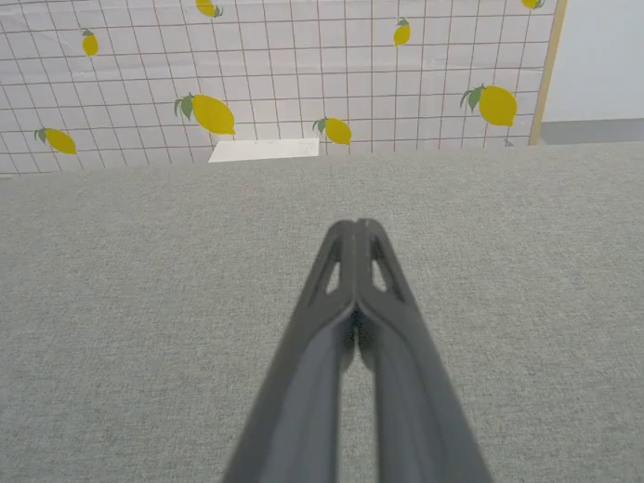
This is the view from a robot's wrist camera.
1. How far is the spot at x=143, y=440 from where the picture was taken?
23.9 centimeters
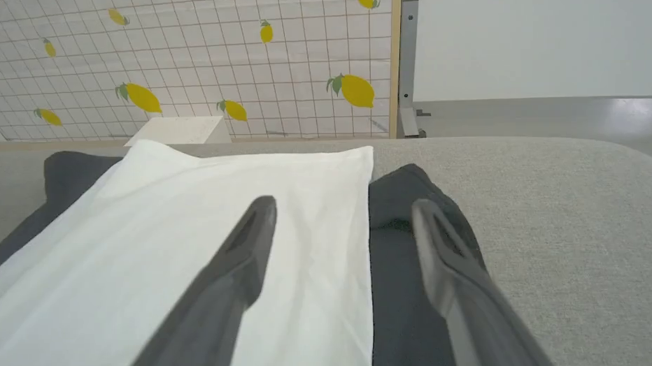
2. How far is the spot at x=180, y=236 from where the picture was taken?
29.8 centimeters
